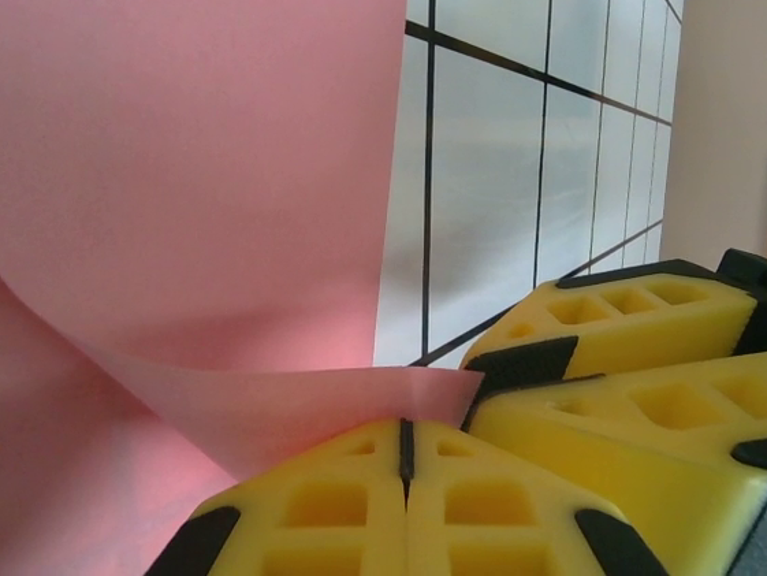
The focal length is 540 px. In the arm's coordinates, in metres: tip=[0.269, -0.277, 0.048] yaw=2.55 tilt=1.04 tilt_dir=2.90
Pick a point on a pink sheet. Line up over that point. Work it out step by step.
Pink sheet: pixel (181, 84)
Going straight down, the gripper lands at: (407, 447)
Error right in the picture ≈ -0.012 m
Error up in the picture ≈ 0.063 m
Picture right, in the arm's axes = (cos(yaw), sin(yaw)) = (cos(2.55), sin(2.55)) = (-0.830, 0.558)
Picture up, in the arm's axes = (-sin(yaw), cos(yaw)) = (-0.558, -0.830)
Move = error right · picture right + error up · picture up = -0.012 · (-0.830, 0.558) + 0.063 · (-0.558, -0.830) = (-0.025, -0.059) m
New position = tip + move = (0.269, -0.277) + (-0.025, -0.059) = (0.244, -0.336) m
Distance to move = √((-0.025)² + (-0.059)²) = 0.064 m
Already lined up (within 0.02 m)? 0.064 ≥ 0.02, so no
